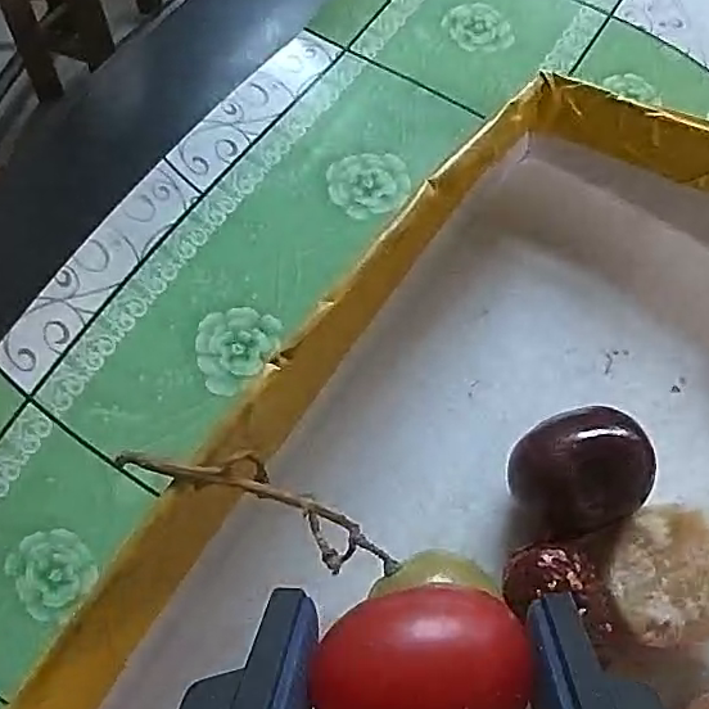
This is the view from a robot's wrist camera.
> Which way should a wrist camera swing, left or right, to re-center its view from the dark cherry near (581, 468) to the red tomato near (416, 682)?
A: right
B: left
B
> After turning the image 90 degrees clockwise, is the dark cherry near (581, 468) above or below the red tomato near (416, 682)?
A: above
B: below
B
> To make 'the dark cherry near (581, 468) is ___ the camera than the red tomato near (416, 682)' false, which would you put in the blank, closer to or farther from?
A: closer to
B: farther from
A
